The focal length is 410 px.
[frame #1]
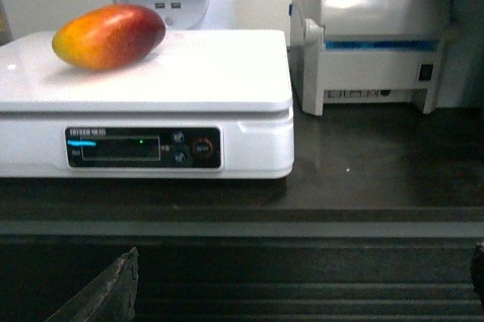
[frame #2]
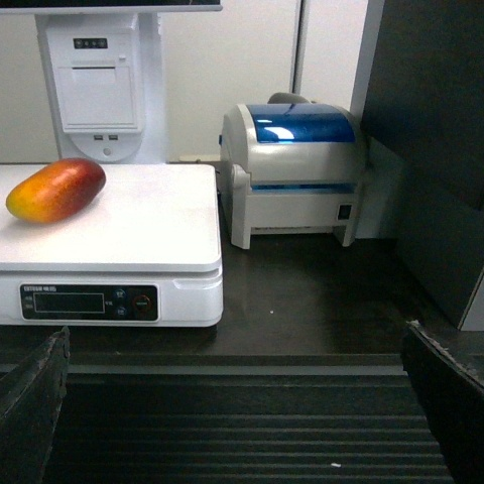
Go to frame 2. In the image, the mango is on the left.
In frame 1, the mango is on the left.
